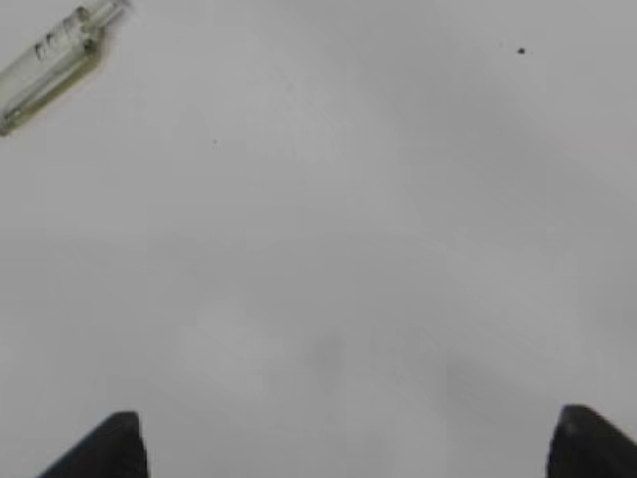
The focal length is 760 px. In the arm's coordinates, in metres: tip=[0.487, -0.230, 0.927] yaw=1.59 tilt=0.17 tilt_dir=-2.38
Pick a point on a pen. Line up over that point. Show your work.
Pen: at (67, 50)
Where the gripper would land: (381, 224)
Offset right in the image ≈ -0.098 m
Offset up in the image ≈ 0.054 m
Image right, in the arm's axes = (cos(yaw), sin(yaw)) = (cos(1.59), sin(1.59)) = (-0.019, 1.000)
Image up, in the arm's axes = (-sin(yaw), cos(yaw)) = (-1.000, -0.019)
Move = offset right * image right + offset up * image up = -0.098 * (-0.019, 1.000) + 0.054 * (-1.000, -0.019) = (-0.052, -0.099) m
New position = tip + move = (0.487, -0.230) + (-0.052, -0.099) = (0.435, -0.329) m
Distance to move = sqrt((-0.052)^2 + (-0.099)^2) = 0.112 m
Lined up before the move (within 0.02 m)? 0.112 >= 0.02, so no
